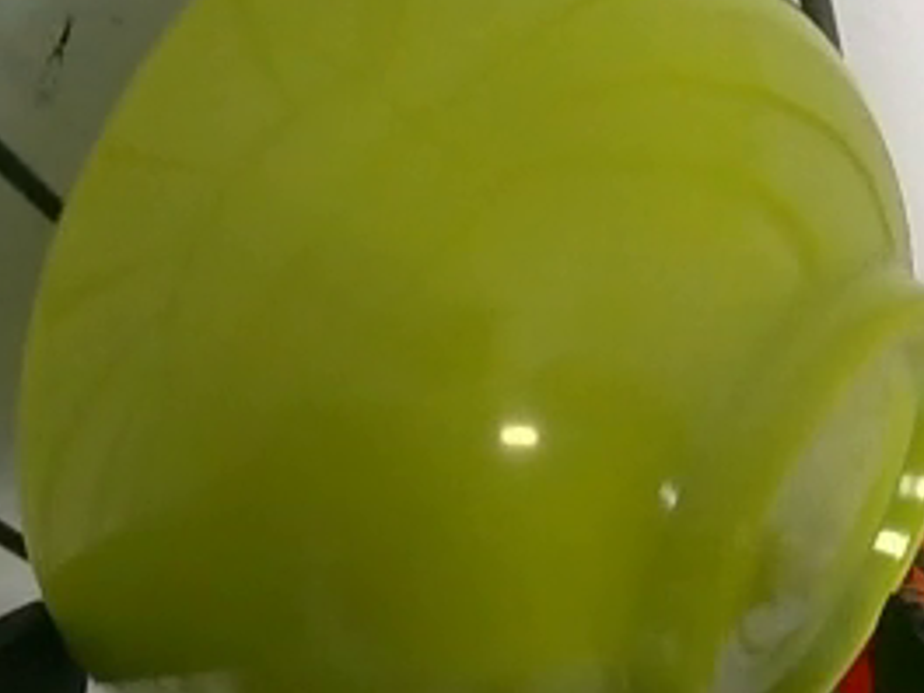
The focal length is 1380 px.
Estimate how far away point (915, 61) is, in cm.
27.5
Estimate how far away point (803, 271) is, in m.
0.13
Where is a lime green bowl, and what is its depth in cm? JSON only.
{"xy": [495, 372], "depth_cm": 11.3}
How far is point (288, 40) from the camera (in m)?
0.12
